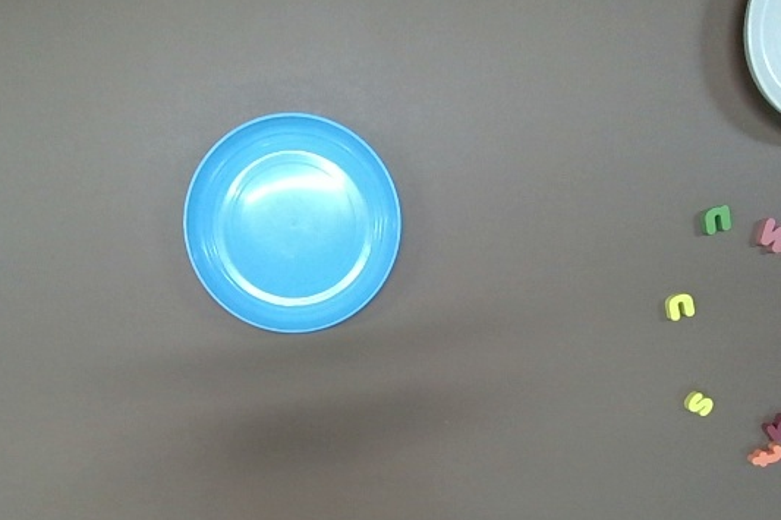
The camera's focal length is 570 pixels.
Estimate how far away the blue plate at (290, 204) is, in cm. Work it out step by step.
Actual span ≈ 19.7 cm
Opposite edges: (293, 113), (293, 331)
Span in the image = 331 − 113 = 218 px
Distance from the camera = focal length × actual span ÷ span in the image = 570 × 19.7 ÷ 218 = 51.5 cm
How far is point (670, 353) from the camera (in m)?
0.56
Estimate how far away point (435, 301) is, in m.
0.55
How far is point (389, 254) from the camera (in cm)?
52.3
